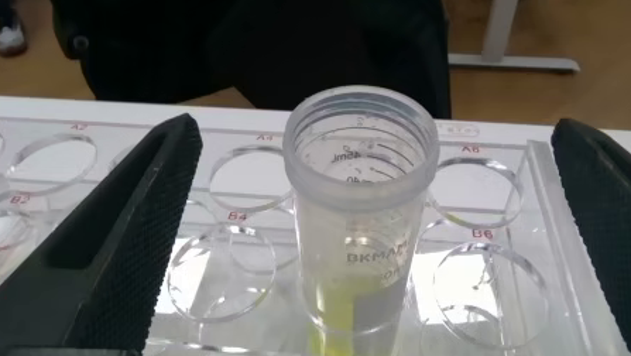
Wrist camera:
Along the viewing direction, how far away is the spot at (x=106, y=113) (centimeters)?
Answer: Approximately 30.5cm.
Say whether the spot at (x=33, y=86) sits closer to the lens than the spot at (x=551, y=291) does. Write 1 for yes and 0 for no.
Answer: 0
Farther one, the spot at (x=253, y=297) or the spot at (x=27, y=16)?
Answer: The spot at (x=27, y=16).
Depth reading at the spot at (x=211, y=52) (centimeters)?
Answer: Approximately 69.6cm.
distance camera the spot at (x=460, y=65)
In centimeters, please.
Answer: Approximately 153.6cm.
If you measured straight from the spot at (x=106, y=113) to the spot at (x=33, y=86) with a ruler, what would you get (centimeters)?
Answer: Approximately 158.9cm.
